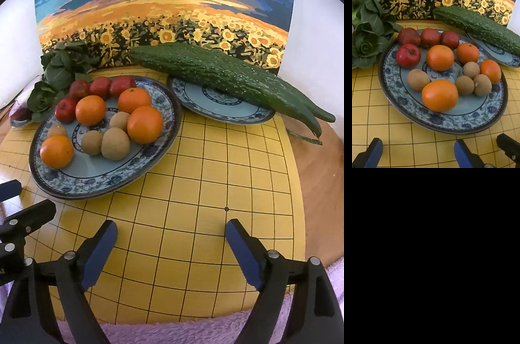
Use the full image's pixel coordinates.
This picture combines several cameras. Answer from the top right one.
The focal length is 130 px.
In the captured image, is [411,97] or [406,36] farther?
[406,36]

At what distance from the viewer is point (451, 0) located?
0.257 meters

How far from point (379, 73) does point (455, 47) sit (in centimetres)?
11.7

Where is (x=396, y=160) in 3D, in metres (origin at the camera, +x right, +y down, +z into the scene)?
(-0.036, 0.072, 0.102)

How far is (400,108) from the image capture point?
114mm

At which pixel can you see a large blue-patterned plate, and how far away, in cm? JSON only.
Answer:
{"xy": [465, 119], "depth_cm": 13.3}

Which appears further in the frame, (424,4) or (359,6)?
(424,4)

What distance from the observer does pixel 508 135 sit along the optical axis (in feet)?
0.474

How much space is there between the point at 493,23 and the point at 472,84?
0.166 meters

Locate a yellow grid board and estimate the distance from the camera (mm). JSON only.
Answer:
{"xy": [356, 111], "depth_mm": 121}

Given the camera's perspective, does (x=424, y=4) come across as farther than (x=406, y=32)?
Yes

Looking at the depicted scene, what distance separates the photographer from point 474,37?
0.835ft

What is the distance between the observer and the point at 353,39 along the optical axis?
12.4 centimetres

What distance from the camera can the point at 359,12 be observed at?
14.8 centimetres

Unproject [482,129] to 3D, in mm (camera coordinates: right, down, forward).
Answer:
(49, 44, 120)

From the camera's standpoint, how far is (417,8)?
25.5 centimetres

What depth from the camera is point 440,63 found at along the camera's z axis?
15.4 cm

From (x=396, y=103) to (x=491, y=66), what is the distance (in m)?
0.126

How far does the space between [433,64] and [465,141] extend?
0.318ft
